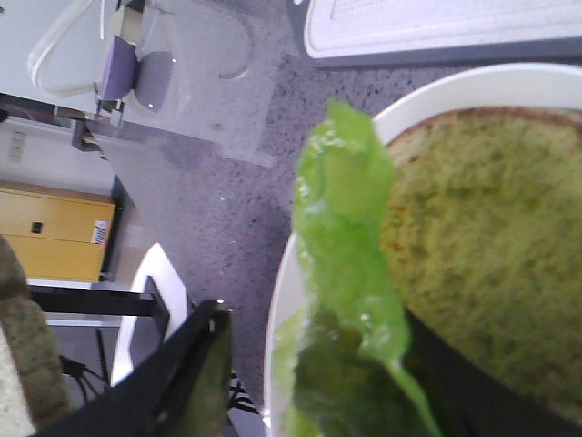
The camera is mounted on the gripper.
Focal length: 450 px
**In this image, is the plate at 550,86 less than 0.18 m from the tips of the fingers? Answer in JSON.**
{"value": true}

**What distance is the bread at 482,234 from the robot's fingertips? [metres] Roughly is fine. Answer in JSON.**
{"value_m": 0.06}

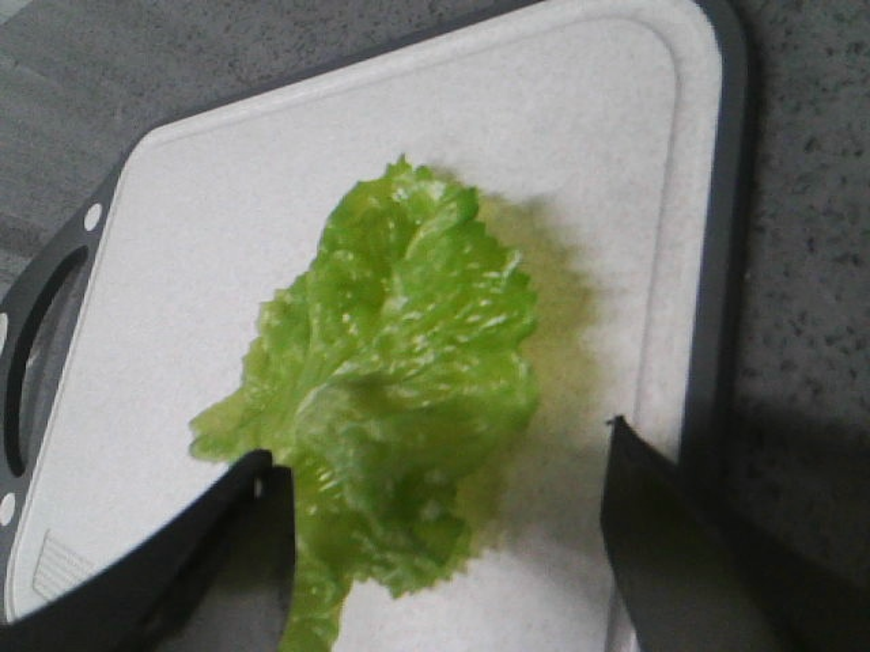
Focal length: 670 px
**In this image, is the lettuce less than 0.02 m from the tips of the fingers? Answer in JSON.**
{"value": false}

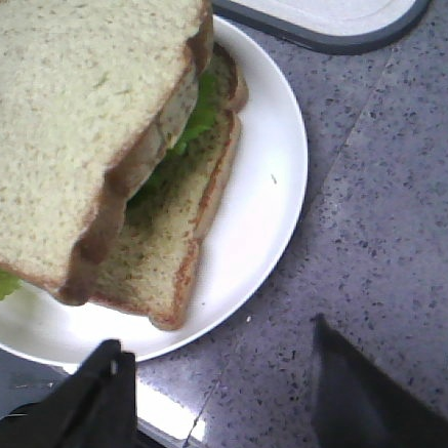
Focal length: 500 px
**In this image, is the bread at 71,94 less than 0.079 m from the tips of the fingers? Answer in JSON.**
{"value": false}

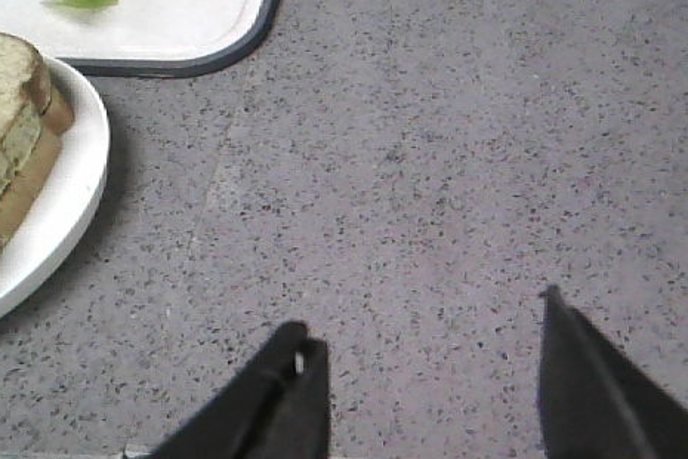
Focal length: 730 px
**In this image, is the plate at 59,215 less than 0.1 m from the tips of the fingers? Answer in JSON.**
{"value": false}

